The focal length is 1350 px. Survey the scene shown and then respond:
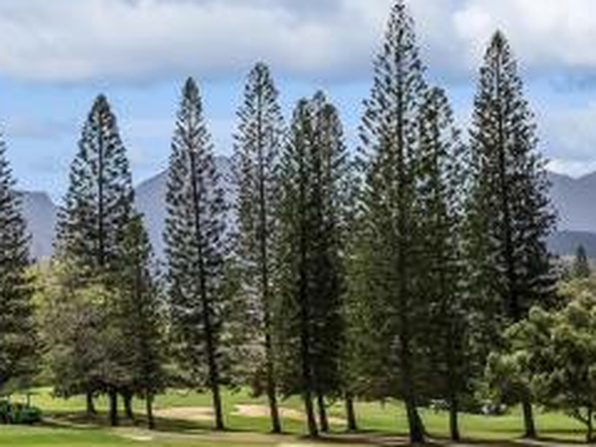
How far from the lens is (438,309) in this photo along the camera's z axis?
6206 cm

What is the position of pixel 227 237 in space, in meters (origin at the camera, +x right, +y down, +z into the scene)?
(-3.70, 0.74, 71.18)

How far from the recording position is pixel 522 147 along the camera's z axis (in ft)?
219

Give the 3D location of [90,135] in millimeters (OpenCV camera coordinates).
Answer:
(-12137, -5140, 79835)

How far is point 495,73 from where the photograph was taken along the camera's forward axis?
66965 mm

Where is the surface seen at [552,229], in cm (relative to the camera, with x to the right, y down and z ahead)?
(1271, 32, 6729)

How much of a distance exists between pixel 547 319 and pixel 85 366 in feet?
86.4

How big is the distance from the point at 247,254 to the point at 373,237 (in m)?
15.2

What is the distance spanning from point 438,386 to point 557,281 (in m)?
9.92

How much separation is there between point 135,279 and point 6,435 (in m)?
23.4

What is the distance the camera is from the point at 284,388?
241 feet

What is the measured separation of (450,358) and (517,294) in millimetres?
5996

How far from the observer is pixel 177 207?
7041cm

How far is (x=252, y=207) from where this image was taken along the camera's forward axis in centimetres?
7240

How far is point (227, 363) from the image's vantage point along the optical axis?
74600mm

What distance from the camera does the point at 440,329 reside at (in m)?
62.0

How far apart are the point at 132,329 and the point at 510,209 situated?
821 inches

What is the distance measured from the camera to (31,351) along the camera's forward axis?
73.5 meters
